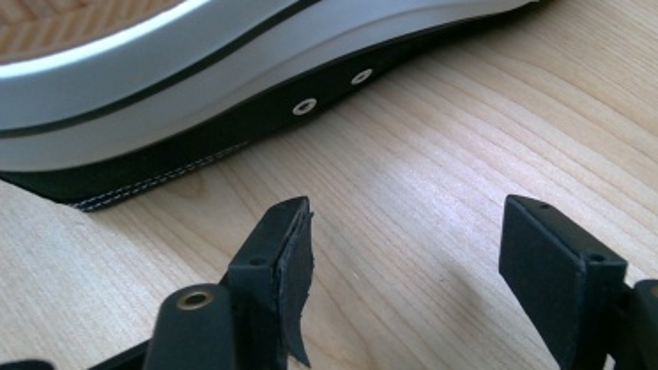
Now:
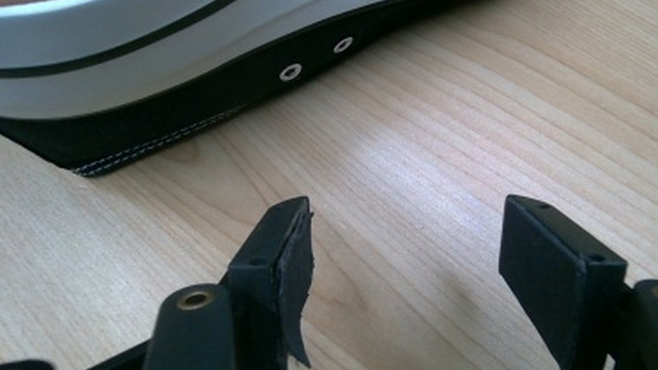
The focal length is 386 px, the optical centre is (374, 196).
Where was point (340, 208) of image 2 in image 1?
[353, 254]
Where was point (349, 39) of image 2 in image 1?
[368, 71]
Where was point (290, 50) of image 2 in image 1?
[304, 87]
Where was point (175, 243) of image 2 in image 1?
[176, 288]
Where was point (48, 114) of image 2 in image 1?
[38, 168]
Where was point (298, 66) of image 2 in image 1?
[312, 100]
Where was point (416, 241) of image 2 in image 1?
[433, 295]
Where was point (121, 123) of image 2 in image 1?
[120, 164]
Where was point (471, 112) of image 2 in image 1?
[495, 150]
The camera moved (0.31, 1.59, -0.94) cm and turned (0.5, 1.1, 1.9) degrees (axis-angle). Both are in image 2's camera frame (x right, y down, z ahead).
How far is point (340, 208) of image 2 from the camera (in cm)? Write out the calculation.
In image 1: (353, 254)
Lens distortion: small
Corrected for the turn = (353, 254) rotated by (-0.5, -1.1, -1.9) degrees = (348, 258)
Parallax in y = 258 - 208 = 50 px
Pixels from centre = 258 - 196 = 62 px
Depth = (focal length × move down - pixels from centre × move ahead) / parallax = (386 × 1.59 - 62 × (-0.94)) / 50 = (613.74 - (-58.28)) / 50 = 672.02 / 50 = 13.4 cm
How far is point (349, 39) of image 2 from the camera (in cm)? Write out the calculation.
In image 1: (368, 71)
Lens distortion: small
Corrected for the turn = (368, 71) rotated by (-0.5, -1.1, -1.9) degrees = (357, 75)
Parallax in y = 75 - 39 = 36 px
Pixels from centre = 75 - 196 = -121 px
Depth = (focal length × move down - pixels from centre × move ahead) / parallax = (386 × 1.59 - (-121) × (-0.94)) / 36 = (613.74 - 113.74) / 36 = 500 / 36 = 13.9 cm
